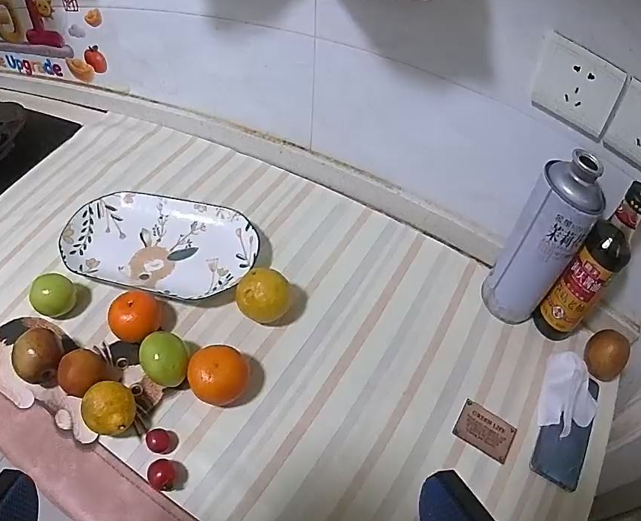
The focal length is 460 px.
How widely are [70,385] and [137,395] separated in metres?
0.078

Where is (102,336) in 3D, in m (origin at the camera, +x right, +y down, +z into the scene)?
(-0.263, 0.087, 0.509)

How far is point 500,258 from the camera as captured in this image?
0.555 m

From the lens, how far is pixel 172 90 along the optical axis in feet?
2.393

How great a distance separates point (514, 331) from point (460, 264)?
12.0cm

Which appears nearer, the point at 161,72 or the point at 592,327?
the point at 592,327

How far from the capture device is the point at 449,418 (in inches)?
19.32

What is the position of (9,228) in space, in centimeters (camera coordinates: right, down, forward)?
(-48.1, -6.9, 61.1)

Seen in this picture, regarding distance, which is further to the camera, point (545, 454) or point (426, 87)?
point (426, 87)

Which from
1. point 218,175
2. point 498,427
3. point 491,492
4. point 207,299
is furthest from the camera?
point 218,175

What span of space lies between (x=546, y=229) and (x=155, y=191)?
54.2 cm

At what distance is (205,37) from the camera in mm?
616

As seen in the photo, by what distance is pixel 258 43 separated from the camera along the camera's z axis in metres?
0.586

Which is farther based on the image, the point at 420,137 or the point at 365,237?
the point at 365,237

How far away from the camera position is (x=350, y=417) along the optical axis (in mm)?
480

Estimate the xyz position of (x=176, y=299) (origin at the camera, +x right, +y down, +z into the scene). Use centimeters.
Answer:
(-17.7, 4.7, 55.3)

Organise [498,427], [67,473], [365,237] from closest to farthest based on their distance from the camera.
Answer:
[67,473], [498,427], [365,237]

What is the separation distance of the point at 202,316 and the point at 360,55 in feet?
1.240

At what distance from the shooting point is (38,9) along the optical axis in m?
0.688

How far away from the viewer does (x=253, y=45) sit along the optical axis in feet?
1.945

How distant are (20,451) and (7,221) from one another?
1.298 feet

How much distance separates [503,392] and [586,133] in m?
0.318

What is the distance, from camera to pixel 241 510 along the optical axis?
403 millimetres
